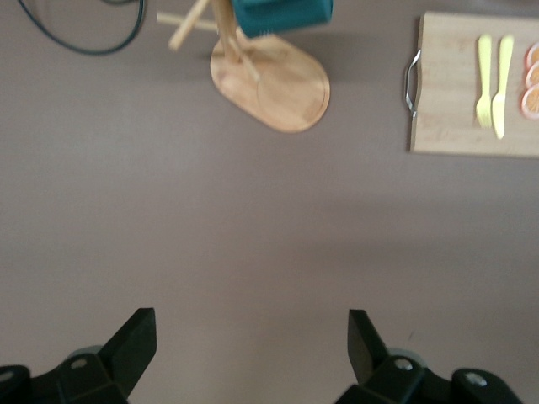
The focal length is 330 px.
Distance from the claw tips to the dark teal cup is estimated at 34 centimeters.
